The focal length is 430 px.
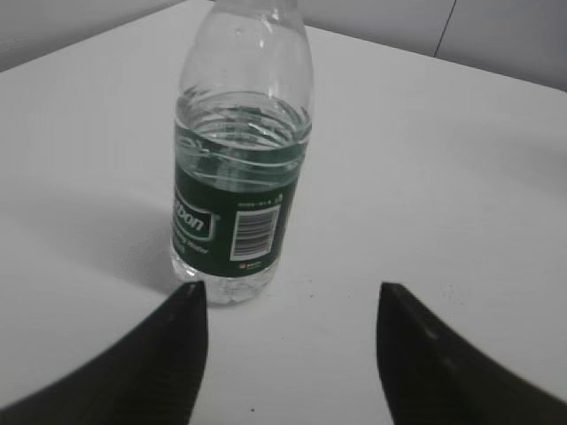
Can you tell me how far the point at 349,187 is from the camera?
12.74 inches

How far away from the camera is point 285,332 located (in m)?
0.213

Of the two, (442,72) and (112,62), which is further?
(442,72)

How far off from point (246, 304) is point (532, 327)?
6.82 inches

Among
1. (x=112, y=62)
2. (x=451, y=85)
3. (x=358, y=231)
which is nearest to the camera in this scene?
(x=358, y=231)

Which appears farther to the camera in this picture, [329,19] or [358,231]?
[329,19]

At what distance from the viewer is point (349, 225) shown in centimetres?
28.9

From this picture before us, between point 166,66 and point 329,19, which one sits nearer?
point 166,66

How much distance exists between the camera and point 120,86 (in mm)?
368

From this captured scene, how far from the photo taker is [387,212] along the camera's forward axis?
1.022 ft

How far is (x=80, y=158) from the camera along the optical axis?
28.4cm

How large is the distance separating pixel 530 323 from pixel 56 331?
25.7cm

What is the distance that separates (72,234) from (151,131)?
0.118 metres

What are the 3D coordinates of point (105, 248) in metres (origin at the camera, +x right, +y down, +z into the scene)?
(-0.096, 0.026, 0.233)

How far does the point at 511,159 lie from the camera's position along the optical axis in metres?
0.439

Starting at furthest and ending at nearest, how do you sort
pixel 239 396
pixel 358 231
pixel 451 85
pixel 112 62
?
pixel 451 85 → pixel 112 62 → pixel 358 231 → pixel 239 396

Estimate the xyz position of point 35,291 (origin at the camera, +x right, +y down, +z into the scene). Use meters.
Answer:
(-0.116, 0.042, 0.204)

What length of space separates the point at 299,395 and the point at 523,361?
129mm

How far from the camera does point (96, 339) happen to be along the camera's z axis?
7.63 inches

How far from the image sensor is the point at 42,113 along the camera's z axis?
0.311 meters

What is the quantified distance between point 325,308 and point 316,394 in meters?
0.046

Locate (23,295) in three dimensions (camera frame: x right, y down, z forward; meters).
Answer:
(-0.120, 0.043, 0.200)

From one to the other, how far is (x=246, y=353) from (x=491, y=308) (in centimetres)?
15.4
